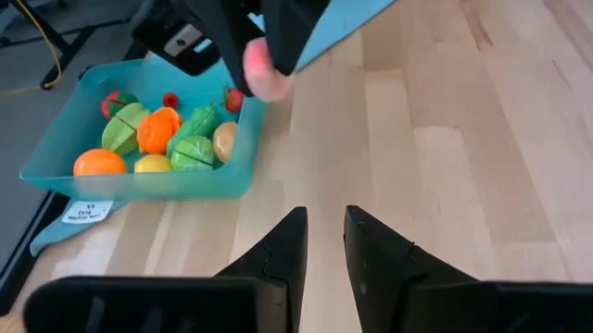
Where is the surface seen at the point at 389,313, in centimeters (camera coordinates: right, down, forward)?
(2.0, 3.2, 6.6)

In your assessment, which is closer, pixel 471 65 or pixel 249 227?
pixel 249 227

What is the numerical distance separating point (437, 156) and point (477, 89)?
0.106m

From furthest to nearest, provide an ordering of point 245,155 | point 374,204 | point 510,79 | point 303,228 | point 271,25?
point 510,79 → point 245,155 → point 374,204 → point 271,25 → point 303,228

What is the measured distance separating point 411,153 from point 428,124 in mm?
43

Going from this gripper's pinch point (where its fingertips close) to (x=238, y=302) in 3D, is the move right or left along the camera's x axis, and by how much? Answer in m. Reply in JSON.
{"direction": "left", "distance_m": 0.017}

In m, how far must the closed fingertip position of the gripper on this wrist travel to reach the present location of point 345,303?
0.169

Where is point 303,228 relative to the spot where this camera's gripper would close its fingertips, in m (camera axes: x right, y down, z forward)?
(-0.009, -0.002, -0.023)

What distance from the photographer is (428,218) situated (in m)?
0.270

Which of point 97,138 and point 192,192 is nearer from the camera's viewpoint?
point 192,192

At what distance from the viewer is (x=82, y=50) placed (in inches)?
94.55

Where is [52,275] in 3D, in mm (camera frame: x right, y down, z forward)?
(-270, 116, 324)

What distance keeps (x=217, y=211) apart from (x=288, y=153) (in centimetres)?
10.2

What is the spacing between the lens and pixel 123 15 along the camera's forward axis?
2.591 metres

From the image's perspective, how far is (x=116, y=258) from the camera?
319mm

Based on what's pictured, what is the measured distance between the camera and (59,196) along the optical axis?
0.374 metres

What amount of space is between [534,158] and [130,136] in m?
0.449

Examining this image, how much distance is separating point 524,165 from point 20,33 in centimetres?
402.9

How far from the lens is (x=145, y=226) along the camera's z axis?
0.334 metres

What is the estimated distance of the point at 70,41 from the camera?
2532 mm

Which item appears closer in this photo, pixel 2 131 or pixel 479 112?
pixel 479 112

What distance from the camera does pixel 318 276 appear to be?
26.5 cm

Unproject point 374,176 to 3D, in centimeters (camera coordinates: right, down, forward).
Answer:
(7.7, 0.7, 30.6)

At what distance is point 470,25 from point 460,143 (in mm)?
200

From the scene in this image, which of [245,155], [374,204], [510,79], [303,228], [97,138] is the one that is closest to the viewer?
[303,228]

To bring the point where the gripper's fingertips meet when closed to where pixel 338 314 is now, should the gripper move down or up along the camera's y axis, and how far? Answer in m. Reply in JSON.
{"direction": "down", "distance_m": 0.100}

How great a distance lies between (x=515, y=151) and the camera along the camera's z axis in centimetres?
28.7
